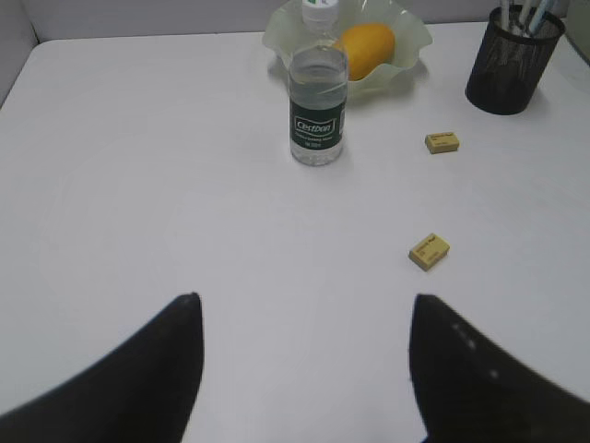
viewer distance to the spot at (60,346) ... 346 mm
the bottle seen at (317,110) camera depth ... 430 mm
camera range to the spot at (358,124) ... 539 mm
